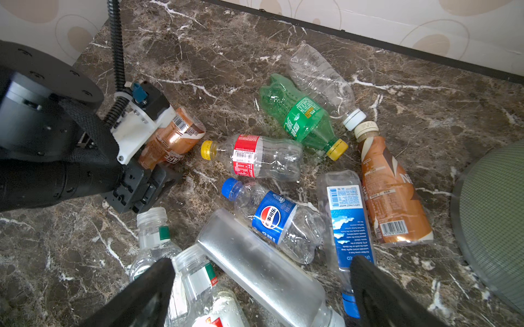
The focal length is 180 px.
Scanning the image from left to right, is the brown bottle at pixel (399, 220) passed before the Pepsi bottle at pixel (288, 223)?

no

If I pad the canvas so the brown bottle at pixel (399, 220) ends up centred, which side needs the extra padding, left or right?

right

Sliding a ruler held flat across the picture from its top edge downward, which of the green bottle at pixel (303, 117) or the Pepsi bottle at pixel (288, 223) does the ruler reach first?

the green bottle

